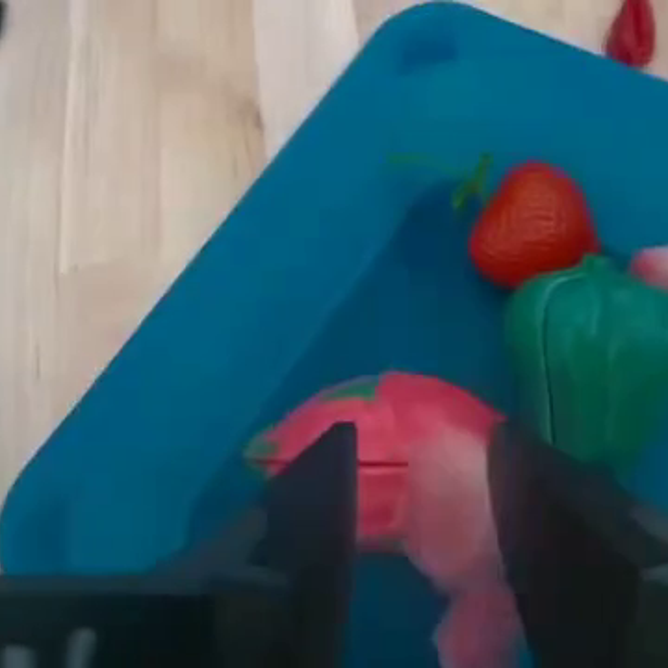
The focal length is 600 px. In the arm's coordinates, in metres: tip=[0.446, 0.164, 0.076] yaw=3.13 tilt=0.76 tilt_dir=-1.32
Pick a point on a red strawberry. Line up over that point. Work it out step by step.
Red strawberry: pixel (533, 234)
Where the gripper would land: (454, 466)
Error right in the picture: about 0.023 m
Error up in the picture: about 0.069 m
Picture right, in the arm's axes = (cos(yaw), sin(yaw)) = (cos(3.13), sin(3.13)) = (-1.000, 0.012)
Picture up, in the arm's axes = (-sin(yaw), cos(yaw)) = (-0.012, -1.000)
Move = error right * picture right + error up * picture up = 0.023 * (-1.000, 0.012) + 0.069 * (-0.012, -1.000) = (-0.024, -0.069) m
Goal = tip + move = (0.446, 0.164) + (-0.024, -0.069) = (0.422, 0.095) m
Distance to move = sqrt((-0.024)^2 + (-0.069)^2) = 0.073 m
Lined up before the move (within 0.02 m)? 0.073 >= 0.02, so no
